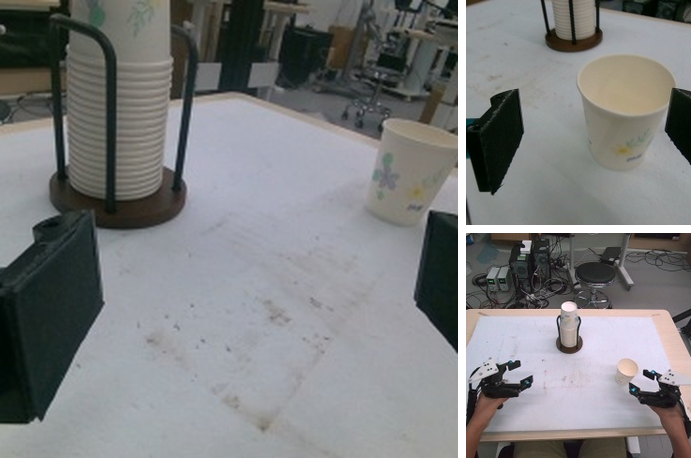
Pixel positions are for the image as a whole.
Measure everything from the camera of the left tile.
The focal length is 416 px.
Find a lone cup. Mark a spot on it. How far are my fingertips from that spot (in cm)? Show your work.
Where the fingertips would meet: pixel (256, 256), depth ≈ 11.4 cm
Lone cup: pixel (416, 171), depth ≈ 34.7 cm
Ahead = object depth − fingertip depth = 34.7 − 11.4 = 23.3 cm
Right of the fingertips ≈ 15.4 cm
Down from the fingertips ≈ -5.6 cm
Total distance = √(ahead² + right² + down²) = √(23.3² + 15.4² + (-5.6)²) = 28.5 cm
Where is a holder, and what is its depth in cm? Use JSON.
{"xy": [111, 126], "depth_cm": 26.2}
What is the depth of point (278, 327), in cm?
23.9
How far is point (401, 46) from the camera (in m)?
3.89
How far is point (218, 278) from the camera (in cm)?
27.0
